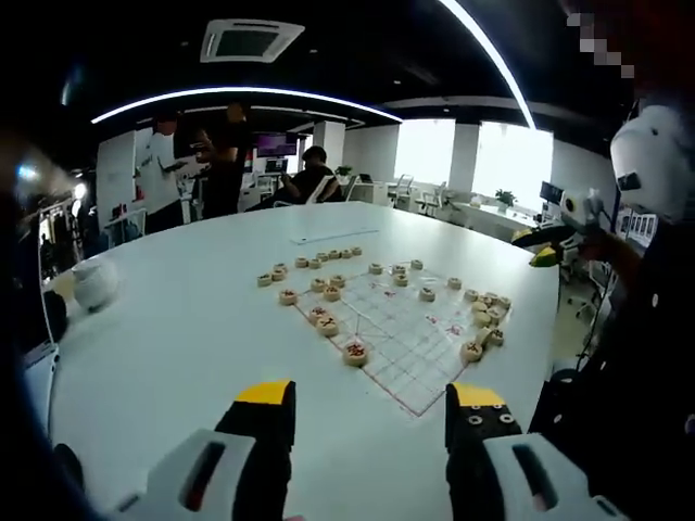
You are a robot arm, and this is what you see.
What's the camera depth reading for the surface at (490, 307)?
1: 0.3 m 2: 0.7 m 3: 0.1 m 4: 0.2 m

1

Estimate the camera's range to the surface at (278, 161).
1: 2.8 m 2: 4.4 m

1

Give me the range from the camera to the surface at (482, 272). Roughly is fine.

0.5 m

